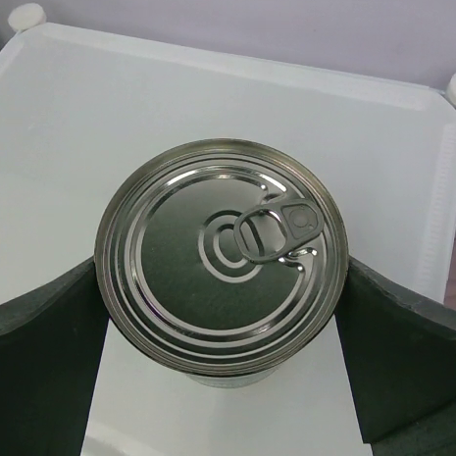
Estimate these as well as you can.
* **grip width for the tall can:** 0.08 metres
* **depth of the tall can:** 0.13 metres
